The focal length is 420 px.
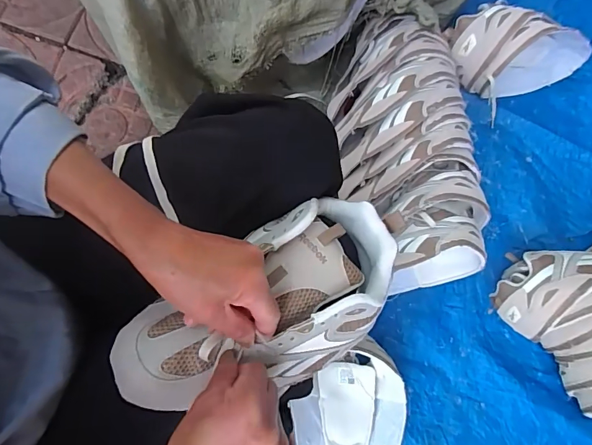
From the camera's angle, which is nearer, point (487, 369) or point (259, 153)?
point (259, 153)

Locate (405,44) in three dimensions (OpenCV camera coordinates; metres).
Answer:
(0.177, -0.288, 0.679)

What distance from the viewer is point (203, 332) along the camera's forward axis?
0.322 meters

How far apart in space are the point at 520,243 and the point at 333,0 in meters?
0.513

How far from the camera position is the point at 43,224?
0.445 metres

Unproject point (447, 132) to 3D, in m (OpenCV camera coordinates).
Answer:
(0.230, -0.137, 0.637)

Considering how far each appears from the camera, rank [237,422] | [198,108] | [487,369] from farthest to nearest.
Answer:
[487,369], [198,108], [237,422]

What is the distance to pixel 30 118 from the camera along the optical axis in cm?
26.3

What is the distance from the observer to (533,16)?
0.675 meters

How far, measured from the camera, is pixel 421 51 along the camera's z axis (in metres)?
0.675

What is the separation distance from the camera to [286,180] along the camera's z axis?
352 mm

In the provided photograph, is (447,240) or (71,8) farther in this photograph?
(71,8)

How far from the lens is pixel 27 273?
1.166 ft

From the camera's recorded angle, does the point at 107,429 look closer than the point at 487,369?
Yes

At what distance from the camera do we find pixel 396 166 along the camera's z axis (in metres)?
0.649

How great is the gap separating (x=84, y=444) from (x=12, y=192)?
0.229 metres

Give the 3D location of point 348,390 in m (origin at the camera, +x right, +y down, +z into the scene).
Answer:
(0.079, 0.253, 0.633)

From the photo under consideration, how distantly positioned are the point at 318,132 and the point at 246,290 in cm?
15.1

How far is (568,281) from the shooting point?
1.906 ft

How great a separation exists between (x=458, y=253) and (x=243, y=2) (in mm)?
529

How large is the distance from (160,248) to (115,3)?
45.1 centimetres

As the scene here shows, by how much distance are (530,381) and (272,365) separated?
21.05 inches

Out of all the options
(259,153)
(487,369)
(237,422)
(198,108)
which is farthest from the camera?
(487,369)
